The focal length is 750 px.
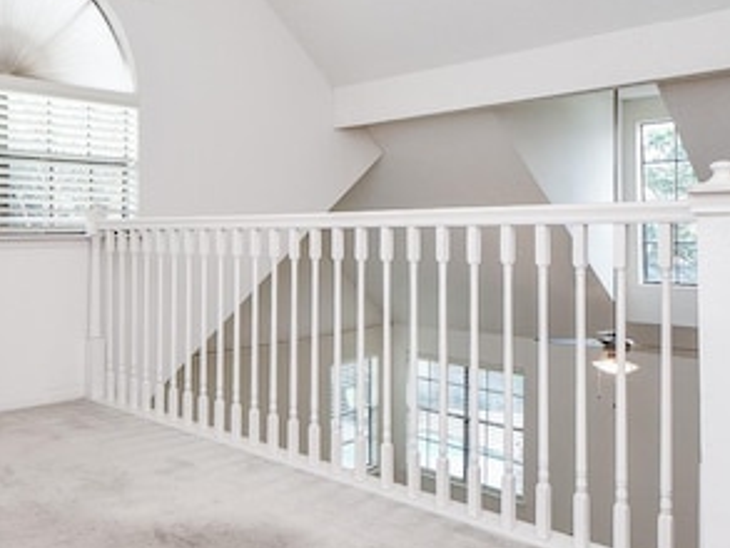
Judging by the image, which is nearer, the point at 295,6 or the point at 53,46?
the point at 53,46

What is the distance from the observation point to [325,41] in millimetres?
4734

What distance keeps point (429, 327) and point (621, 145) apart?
2327 millimetres

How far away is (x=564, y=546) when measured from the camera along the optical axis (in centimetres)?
217

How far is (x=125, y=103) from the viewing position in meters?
3.95

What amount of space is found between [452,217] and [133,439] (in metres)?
1.70

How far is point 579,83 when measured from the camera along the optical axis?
388cm

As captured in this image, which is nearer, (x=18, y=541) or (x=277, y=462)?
(x=18, y=541)

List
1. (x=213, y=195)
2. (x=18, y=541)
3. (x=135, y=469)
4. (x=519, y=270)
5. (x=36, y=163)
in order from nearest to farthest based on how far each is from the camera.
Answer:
(x=18, y=541)
(x=135, y=469)
(x=36, y=163)
(x=213, y=195)
(x=519, y=270)

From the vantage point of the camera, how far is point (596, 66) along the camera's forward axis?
3815 millimetres

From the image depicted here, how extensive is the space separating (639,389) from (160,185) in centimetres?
417

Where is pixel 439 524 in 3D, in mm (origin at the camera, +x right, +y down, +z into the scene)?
(208, 740, 2346)

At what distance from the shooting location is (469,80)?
14.3ft

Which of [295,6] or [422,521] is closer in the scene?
[422,521]

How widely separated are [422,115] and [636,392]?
3.08 meters

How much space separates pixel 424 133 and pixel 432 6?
102 centimetres

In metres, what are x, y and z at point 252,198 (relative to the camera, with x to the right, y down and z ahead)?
(-0.73, -0.49, 4.68)

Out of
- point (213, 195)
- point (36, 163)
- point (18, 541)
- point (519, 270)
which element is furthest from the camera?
point (519, 270)

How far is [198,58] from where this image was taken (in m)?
4.33

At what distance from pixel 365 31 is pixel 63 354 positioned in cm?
256

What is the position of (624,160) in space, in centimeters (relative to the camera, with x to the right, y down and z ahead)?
(193, -88, 592)

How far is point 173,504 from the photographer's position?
2.40 m

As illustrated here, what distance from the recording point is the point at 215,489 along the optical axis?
2.55 metres
